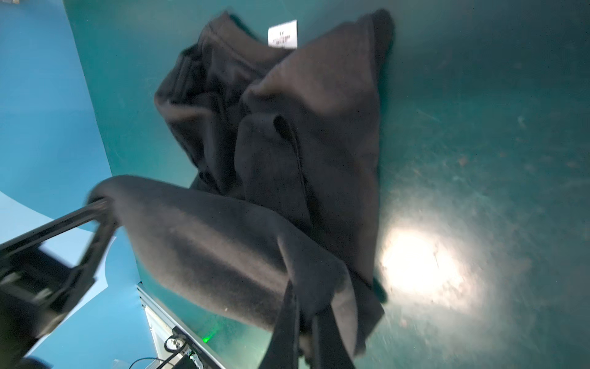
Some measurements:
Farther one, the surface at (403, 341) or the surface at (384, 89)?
the surface at (403, 341)

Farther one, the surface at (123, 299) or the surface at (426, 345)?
the surface at (123, 299)

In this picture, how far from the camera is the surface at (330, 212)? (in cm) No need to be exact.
17 centimeters

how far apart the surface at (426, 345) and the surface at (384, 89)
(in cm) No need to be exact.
20 centimeters

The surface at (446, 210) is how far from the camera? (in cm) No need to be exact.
14 centimeters

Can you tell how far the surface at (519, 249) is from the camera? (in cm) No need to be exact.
13 centimeters

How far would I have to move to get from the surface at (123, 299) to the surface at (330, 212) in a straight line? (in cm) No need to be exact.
75 centimeters

